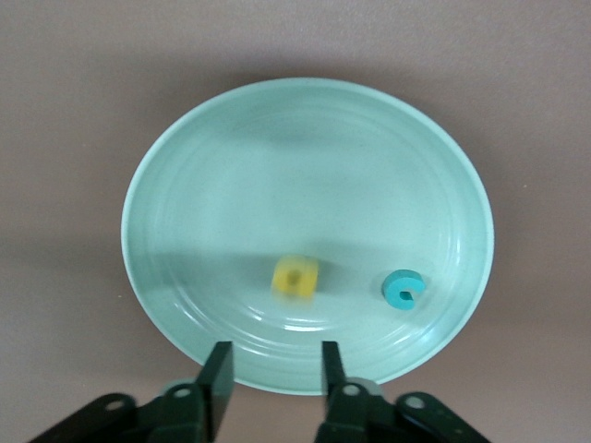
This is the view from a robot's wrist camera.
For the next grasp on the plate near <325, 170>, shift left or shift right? right
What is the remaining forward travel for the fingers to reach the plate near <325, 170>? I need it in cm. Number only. 3.4
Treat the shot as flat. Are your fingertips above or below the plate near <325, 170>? below
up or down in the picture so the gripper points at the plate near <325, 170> up
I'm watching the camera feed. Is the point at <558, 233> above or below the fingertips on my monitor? above
